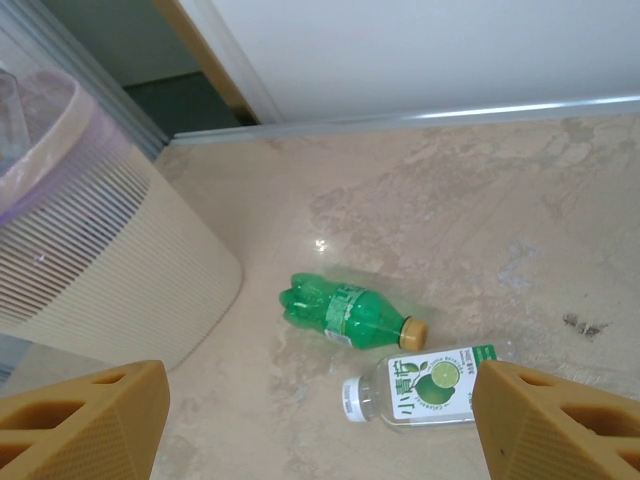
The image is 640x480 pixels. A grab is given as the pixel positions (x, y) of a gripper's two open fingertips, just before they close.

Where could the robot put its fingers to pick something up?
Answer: [[326, 346], [404, 308]]

